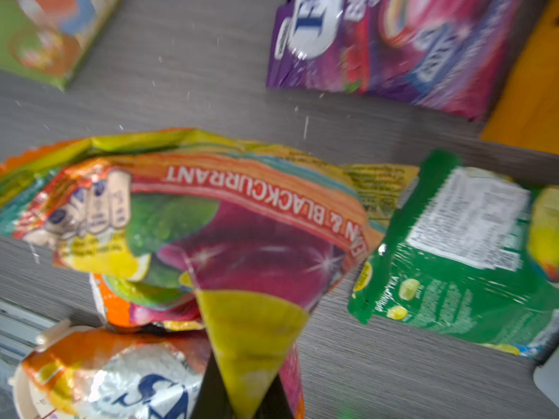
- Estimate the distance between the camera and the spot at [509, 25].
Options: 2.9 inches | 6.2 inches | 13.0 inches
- 6.2 inches
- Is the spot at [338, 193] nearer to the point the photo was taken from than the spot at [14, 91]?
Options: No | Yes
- Yes
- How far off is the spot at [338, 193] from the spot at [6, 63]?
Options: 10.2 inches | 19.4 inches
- 10.2 inches
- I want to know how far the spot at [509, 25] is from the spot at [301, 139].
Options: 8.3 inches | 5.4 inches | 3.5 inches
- 5.4 inches
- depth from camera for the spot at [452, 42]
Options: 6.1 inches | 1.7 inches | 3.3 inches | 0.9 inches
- 6.1 inches
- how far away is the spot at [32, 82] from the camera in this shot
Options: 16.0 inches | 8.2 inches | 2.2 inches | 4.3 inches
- 8.2 inches
